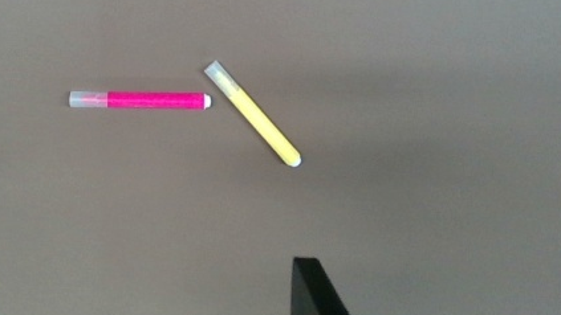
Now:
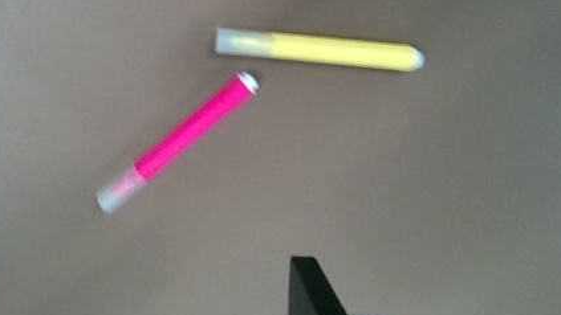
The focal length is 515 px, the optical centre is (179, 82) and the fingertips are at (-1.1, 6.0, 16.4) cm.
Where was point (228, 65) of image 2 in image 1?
[203, 83]
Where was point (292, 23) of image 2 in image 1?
[253, 90]
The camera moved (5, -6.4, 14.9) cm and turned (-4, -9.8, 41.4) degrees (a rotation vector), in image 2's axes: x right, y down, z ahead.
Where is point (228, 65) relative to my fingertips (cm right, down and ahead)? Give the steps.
Match in image 1: (203, 83)
Lens distortion: small
Corrected for the turn = (203, 83) rotated by (4, 9.8, -41.4) degrees = (267, 2)
Shift in y = 2 - 65 = -63 px
Pixels from centre = 2 - 82 = -80 px
Depth = (focal length * move down - pixels from centre * move ahead) / shift = (515 * (-6.4) - (-80) * 14.9) / (-63) = (-3296 - (-1192)) / (-63) = -2104 / (-63) = 33.4 cm
Right of the camera = (x - centre x) * depth / focal length = (228 - 179) * 33.4 / 515 = 3.2 cm
Down from the camera = (y - centre y) * depth / focal length = (65 - 82) * 33.4 / 515 = -1.1 cm
Offset = (right, down, depth) - fingertips = (3.2, -1.1, 33.4) - (-1.1, 6.0, 16.4) = (4.3, -7.1, 17.0) cm
Between the fingers? no
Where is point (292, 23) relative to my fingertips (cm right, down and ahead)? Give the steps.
Match in image 1: (253, 90)
Lens distortion: small
Corrected for the turn = (253, 90) rotated by (4, 9.8, -41.4) degrees = (312, -28)
Shift in y = -28 - 23 = -51 px
Pixels from centre = -28 - 82 = -110 px
Depth = (focal length * move down - pixels from centre * move ahead) / shift = (515 * (-6.4) - (-110) * 14.9) / (-51) = (-3296 - (-1639)) / (-51) = -1657 / (-51) = 32.5 cm
Right of the camera = (x - centre x) * depth / focal length = (292 - 179) * 32.5 / 515 = 7.1 cm
Down from the camera = (y - centre y) * depth / focal length = (23 - 82) * 32.5 / 515 = -3.7 cm
Offset = (right, down, depth) - fingertips = (7.1, -3.7, 32.5) - (-1.1, 6.0, 16.4) = (8.2, -9.7, 16.1) cm
Between the fingers? no
